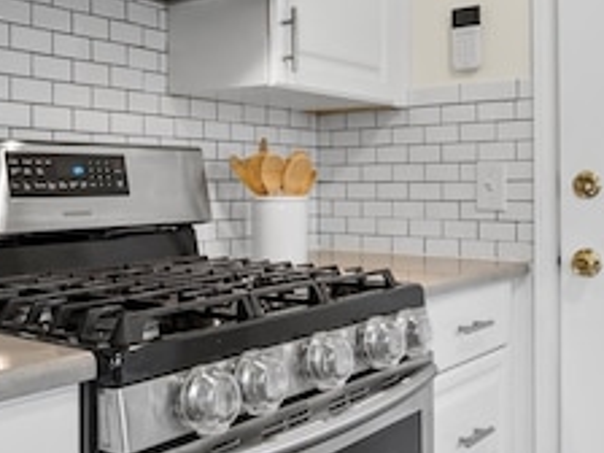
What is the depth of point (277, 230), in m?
2.061
